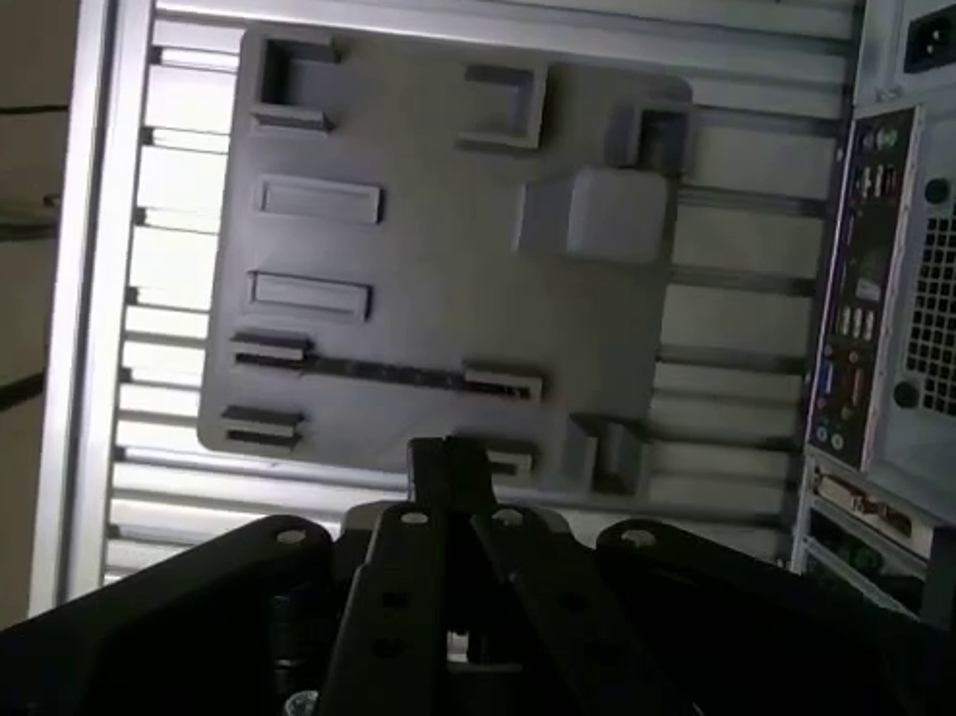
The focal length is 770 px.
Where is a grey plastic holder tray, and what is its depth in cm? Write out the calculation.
Position in the image: (442, 266)
Edges: (222, 234), (664, 285)
Size in pixels = √((664 − 222)² + (285 − 234)²) = 445 px
Real size ≈ 21.5 cm
Distance = focal length × real size ÷ size in pixels = 770 × 21.5 ÷ 445 = 37.2 cm
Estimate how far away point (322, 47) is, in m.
0.332
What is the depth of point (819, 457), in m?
0.352
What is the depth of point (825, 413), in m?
0.350
